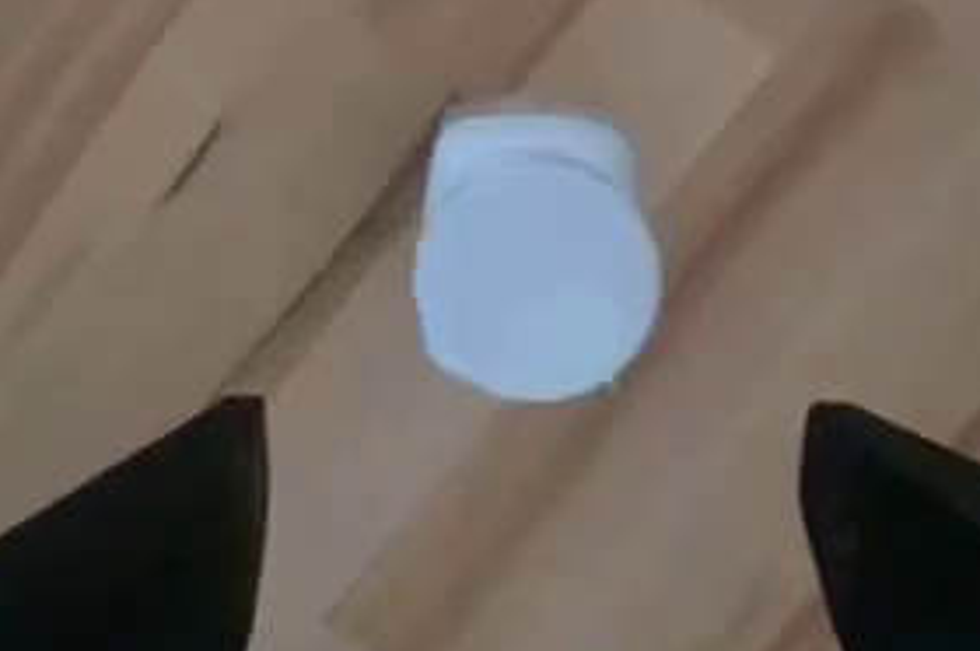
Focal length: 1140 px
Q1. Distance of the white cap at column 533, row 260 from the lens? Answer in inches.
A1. Depth: 7.2 in.

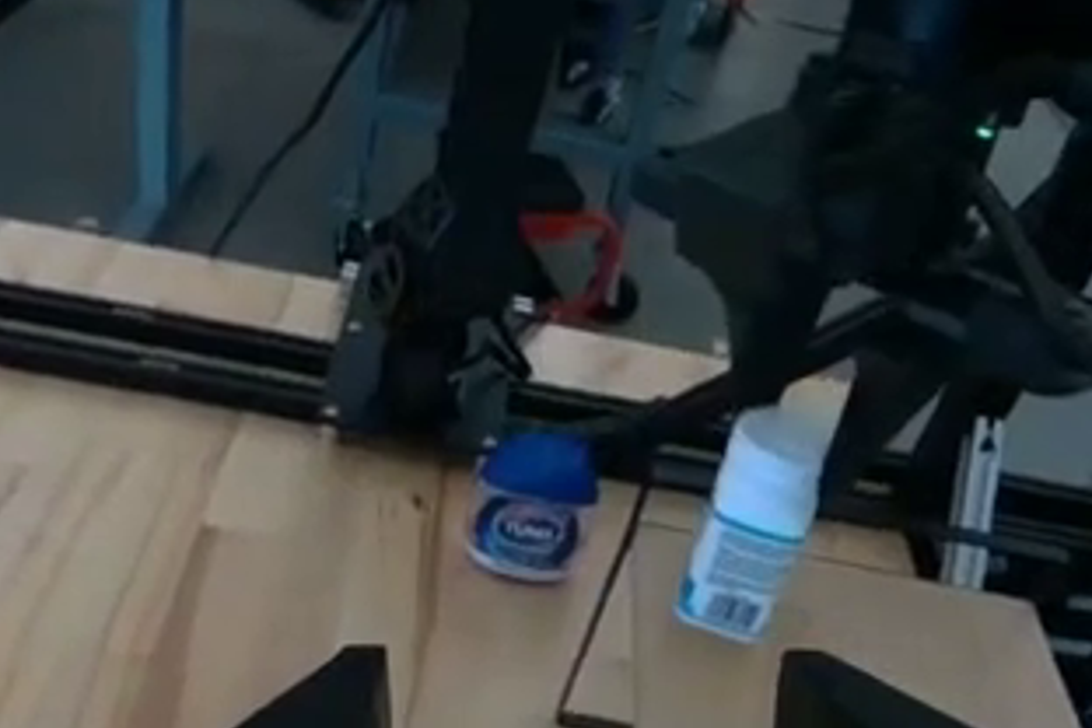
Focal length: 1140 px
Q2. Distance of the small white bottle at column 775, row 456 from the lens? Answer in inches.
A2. Depth: 16.6 in.

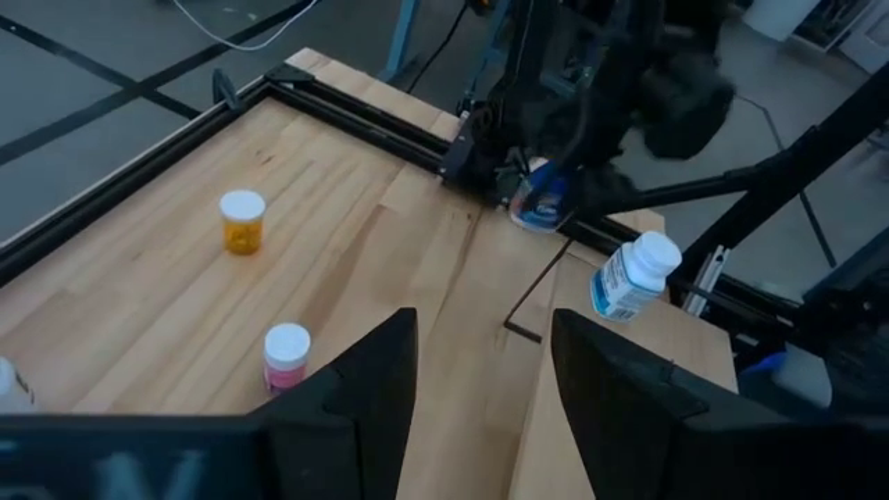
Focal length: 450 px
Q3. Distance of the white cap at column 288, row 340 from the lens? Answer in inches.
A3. Depth: 15.6 in.

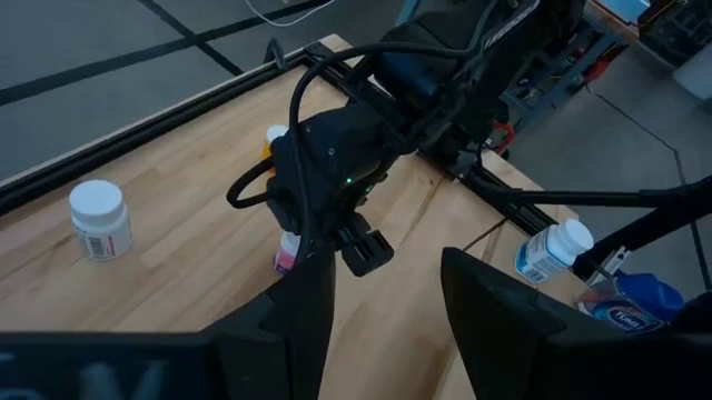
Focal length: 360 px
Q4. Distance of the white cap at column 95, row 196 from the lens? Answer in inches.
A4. Depth: 14.1 in.

